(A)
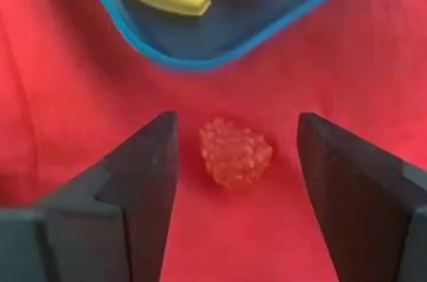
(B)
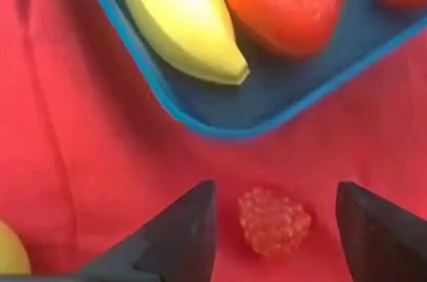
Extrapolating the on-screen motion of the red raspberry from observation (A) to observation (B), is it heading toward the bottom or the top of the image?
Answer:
the bottom
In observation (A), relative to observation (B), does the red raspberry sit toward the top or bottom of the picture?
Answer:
top
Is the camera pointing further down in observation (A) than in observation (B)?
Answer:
yes
